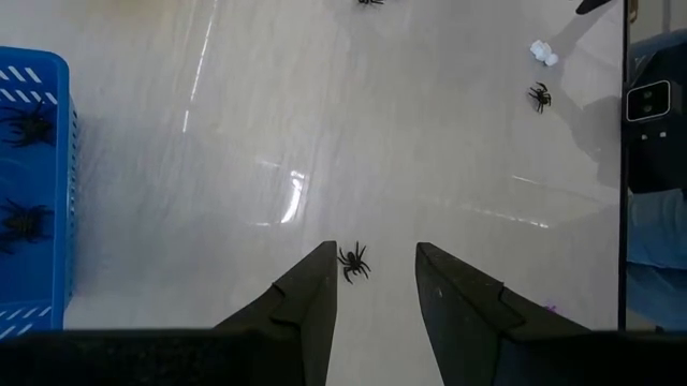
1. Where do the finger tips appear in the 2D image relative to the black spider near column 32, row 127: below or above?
below
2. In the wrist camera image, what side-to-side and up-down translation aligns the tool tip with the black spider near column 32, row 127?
21.0 centimeters to the left / 2.2 centimeters up
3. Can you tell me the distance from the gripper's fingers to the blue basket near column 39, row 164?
23.6 centimeters
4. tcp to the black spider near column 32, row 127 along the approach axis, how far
12.3 centimeters
